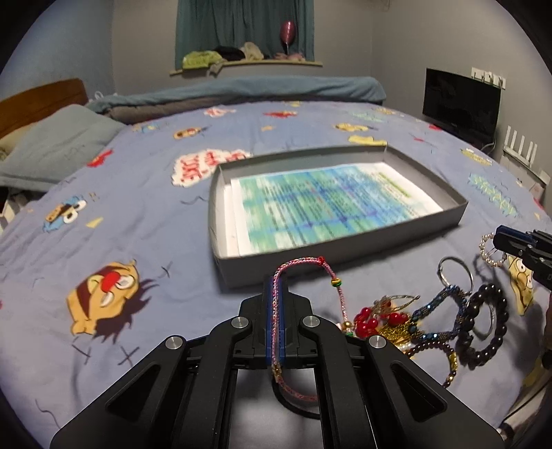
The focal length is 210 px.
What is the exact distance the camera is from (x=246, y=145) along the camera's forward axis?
1.414 ft

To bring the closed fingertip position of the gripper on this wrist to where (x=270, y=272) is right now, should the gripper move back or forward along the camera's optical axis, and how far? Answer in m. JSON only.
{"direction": "forward", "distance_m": 0.027}

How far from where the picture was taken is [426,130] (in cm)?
62.9

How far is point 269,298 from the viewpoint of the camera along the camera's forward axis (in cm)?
9.7

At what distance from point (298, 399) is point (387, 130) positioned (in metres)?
0.70

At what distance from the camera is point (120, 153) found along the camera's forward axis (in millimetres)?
459

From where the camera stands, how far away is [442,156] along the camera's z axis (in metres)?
0.40

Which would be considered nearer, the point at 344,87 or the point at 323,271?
the point at 323,271

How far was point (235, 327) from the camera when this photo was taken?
0.07 m

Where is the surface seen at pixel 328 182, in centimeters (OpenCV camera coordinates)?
(7.4, -6.4, 29.0)

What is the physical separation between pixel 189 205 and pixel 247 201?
7.7 cm

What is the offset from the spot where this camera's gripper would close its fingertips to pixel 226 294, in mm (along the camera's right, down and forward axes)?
(-39, 18, 30)

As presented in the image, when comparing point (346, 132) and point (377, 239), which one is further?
point (346, 132)

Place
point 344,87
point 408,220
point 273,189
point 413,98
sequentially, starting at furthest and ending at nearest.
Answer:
1. point 413,98
2. point 344,87
3. point 273,189
4. point 408,220

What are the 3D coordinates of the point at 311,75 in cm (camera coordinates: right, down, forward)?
(39.4, -168.8, 189.1)

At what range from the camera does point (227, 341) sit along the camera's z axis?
6.6 cm

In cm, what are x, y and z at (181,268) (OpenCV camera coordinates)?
(-8.7, 3.8, 18.1)

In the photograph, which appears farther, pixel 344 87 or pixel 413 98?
pixel 413 98

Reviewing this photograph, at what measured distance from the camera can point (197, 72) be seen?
160.3 cm

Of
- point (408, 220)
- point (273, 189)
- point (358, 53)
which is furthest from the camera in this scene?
point (358, 53)

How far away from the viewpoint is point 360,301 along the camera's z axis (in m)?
0.15

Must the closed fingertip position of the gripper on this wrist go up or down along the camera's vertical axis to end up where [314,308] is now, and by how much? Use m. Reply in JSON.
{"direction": "down", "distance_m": 0.024}

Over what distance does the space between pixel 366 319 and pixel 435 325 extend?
69 millimetres

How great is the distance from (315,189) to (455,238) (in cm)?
19.5

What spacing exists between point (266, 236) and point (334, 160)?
19.0 cm

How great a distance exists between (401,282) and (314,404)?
12.2 centimetres

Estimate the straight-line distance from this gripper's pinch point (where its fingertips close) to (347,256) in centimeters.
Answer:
7.1
